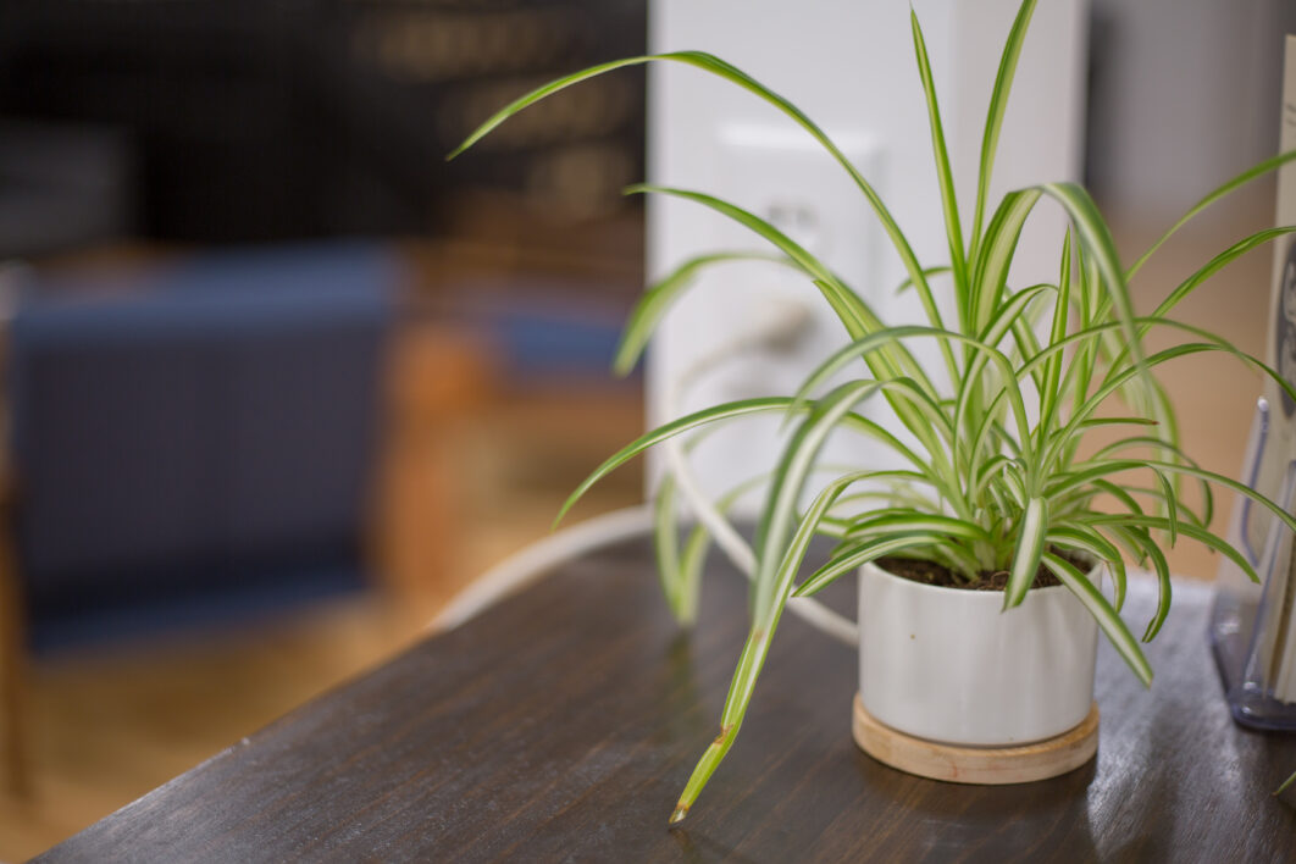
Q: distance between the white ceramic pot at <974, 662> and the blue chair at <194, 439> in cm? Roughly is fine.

About 190 centimetres.

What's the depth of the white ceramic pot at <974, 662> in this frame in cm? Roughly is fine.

About 94 centimetres.

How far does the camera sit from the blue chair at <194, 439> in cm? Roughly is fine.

About 267 centimetres.

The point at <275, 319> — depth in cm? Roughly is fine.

About 267 centimetres.

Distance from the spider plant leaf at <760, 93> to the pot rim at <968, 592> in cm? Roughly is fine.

About 25 centimetres.

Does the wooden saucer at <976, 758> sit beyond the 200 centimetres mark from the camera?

No.

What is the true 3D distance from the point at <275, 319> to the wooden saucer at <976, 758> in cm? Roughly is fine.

About 186 centimetres.

